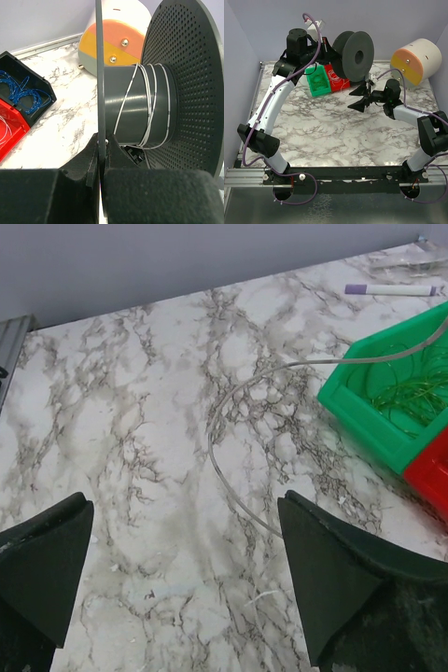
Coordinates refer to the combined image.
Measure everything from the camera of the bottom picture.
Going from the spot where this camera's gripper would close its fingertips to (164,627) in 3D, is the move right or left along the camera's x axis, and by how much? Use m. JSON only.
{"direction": "left", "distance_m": 0.033}

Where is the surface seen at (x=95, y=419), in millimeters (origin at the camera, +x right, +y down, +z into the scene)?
(-168, -37, 469)

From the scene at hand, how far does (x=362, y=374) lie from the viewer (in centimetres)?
39.9

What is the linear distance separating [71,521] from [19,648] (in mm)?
43

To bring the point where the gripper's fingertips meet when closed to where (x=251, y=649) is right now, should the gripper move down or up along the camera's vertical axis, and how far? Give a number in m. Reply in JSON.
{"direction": "down", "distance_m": 0.134}

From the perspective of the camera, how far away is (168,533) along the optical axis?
1.155 feet

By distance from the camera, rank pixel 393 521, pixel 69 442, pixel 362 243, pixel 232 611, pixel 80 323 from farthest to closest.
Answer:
pixel 362 243 → pixel 80 323 → pixel 69 442 → pixel 393 521 → pixel 232 611

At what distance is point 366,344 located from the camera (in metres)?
0.373

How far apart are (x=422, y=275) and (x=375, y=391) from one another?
0.297m

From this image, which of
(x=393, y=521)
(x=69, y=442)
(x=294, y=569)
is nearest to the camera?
(x=294, y=569)

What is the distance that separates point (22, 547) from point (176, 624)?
243mm

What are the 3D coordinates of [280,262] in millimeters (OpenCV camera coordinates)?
(105, -346, 690)

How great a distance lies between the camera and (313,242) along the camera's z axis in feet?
2.221

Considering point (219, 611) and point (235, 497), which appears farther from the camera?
point (235, 497)

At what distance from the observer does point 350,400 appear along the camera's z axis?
0.376m

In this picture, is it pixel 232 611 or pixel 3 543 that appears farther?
pixel 232 611

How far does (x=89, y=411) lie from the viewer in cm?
48.2

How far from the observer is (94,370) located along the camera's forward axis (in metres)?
0.539

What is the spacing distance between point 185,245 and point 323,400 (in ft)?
1.393

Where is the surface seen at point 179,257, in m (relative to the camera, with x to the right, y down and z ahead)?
(-0.080, -0.342, 0.650)

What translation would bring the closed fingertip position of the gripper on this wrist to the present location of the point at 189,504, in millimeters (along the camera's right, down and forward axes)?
(-18, 37, 222)

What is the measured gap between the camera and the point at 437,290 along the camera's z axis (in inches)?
21.85

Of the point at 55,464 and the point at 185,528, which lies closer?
the point at 185,528

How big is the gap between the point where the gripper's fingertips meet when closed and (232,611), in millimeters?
191

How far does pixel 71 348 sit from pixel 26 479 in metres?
0.266

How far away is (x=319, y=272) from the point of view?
0.638 meters

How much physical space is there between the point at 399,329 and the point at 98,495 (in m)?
0.357
